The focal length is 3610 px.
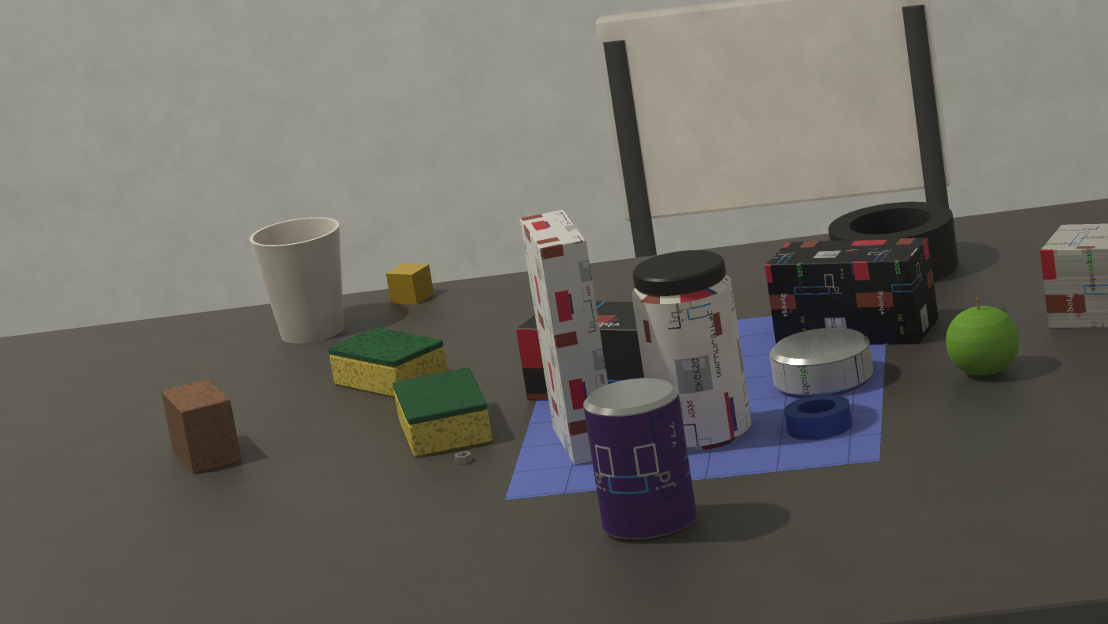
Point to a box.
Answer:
(201, 426)

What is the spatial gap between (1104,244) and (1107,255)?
14 millimetres

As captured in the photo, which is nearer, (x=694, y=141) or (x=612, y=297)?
(x=612, y=297)

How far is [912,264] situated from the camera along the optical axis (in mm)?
3110

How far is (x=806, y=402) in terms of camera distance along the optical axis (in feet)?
9.747

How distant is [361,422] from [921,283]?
50.2 centimetres

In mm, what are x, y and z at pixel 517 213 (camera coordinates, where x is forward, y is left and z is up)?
(5862, 58, 160)

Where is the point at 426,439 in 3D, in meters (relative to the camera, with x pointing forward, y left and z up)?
(3.039, 0.107, -0.107)

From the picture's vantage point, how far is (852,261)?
3122 mm

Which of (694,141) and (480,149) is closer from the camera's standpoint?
(694,141)

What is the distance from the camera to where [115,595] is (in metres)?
2.843

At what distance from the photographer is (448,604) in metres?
2.721

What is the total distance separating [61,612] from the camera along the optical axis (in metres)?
2.827

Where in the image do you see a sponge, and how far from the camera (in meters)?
(385,359), 3.193 meters

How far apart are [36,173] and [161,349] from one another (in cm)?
255.7

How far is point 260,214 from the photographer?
591.7 centimetres

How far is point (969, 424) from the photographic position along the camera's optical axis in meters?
2.918

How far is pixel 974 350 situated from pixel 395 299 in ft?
2.268

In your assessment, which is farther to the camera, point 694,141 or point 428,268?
point 694,141
